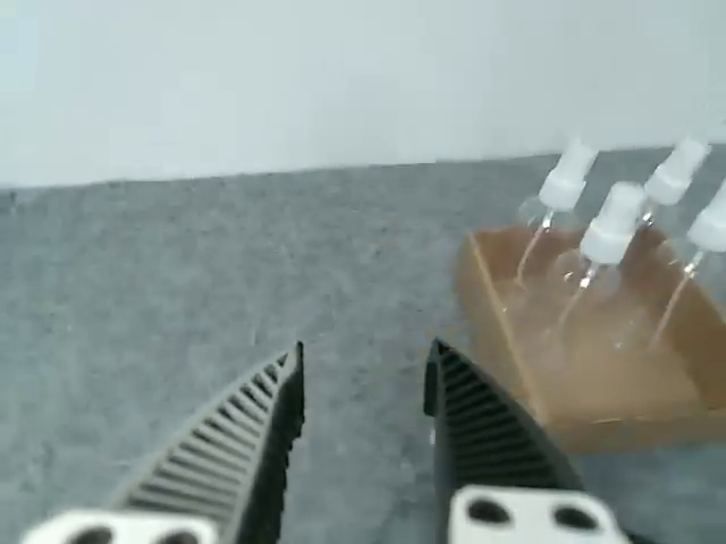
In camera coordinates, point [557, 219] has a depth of 0.356 m.
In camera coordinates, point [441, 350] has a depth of 0.126 m.
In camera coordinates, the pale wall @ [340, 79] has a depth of 0.481 m.
